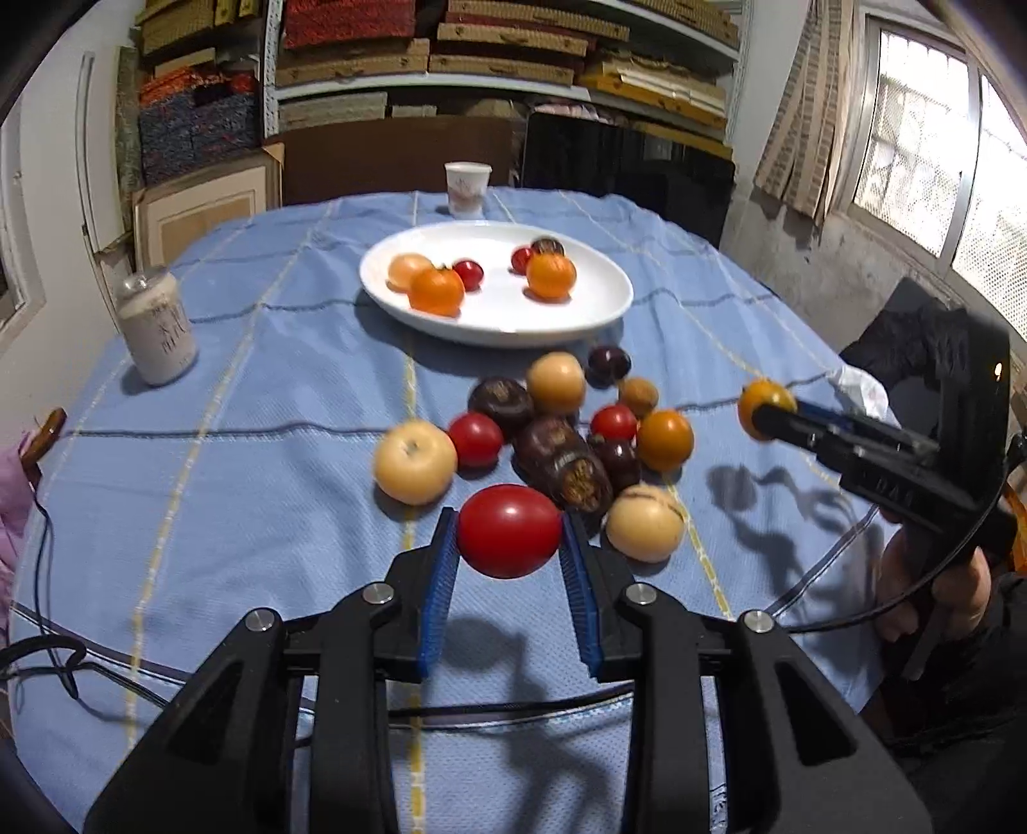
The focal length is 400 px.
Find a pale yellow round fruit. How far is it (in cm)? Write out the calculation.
Location: (415, 455)
Opposite edges: (396, 500), (432, 424)
Apparent size = sqrt((432 - 396)^2 + (500 - 424)^2) = 84 px
True size ≈ 4.3 cm
Depth = focal length * true size / apparent size = 400 * 4.3 / 84 = 20.5 cm
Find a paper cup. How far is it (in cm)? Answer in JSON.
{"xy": [465, 178], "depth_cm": 51.7}
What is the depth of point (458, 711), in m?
0.13
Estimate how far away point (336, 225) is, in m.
0.52
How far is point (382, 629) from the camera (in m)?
0.07
